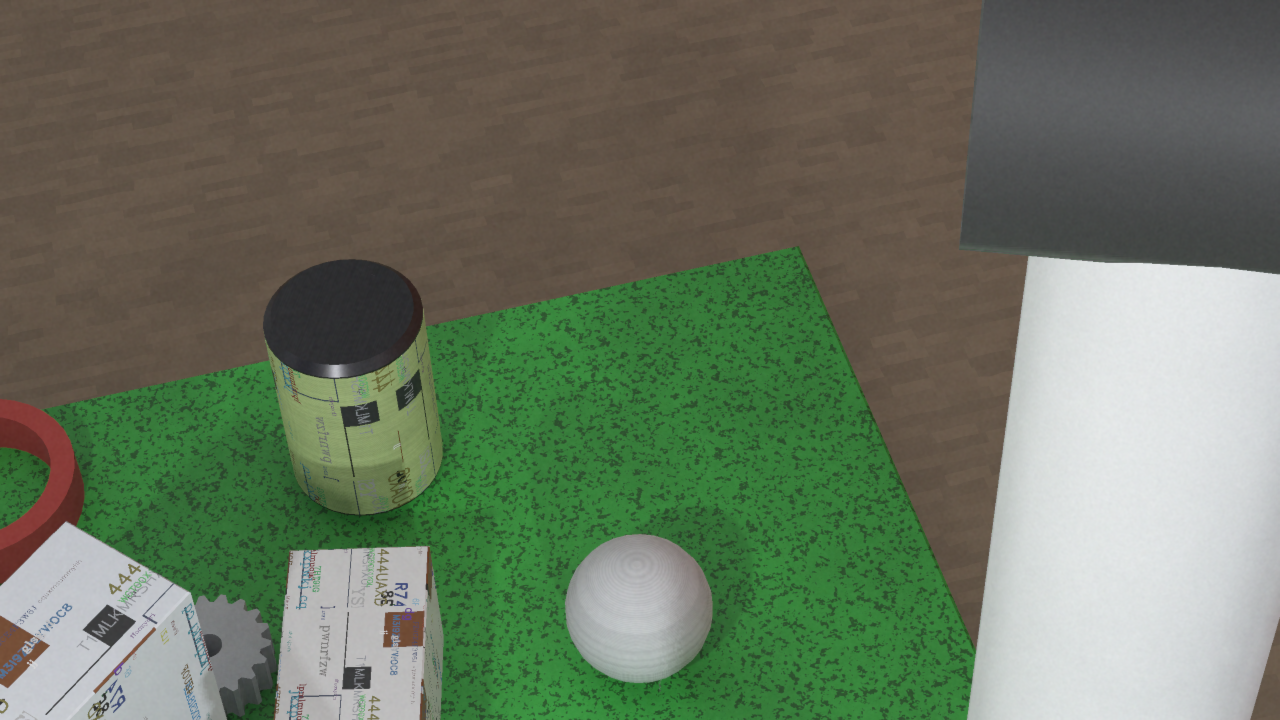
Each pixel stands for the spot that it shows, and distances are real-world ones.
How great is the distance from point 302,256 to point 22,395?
27.8cm

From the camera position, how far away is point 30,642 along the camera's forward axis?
0.916 metres

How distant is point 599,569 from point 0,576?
0.974 feet

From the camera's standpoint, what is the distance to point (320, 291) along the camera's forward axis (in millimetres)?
1121

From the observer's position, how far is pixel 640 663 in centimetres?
106.6

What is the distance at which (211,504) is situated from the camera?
1180mm

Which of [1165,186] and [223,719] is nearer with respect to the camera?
[1165,186]

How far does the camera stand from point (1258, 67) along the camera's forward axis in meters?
0.411

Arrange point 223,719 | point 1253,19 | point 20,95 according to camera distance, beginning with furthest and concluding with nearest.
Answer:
point 20,95, point 223,719, point 1253,19

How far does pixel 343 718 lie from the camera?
1011mm

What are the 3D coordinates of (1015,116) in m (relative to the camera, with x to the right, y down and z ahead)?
(0.065, -0.042, 0.421)

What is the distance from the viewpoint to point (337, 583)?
1.058 metres

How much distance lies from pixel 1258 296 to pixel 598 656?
2.113 ft

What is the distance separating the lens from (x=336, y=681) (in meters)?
1.024

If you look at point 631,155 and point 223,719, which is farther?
point 631,155

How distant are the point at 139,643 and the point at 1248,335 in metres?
0.555

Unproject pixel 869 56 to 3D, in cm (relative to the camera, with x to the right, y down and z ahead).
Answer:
(22.2, -29.4, 233.9)

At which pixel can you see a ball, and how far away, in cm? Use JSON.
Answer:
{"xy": [638, 608], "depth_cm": 105.8}
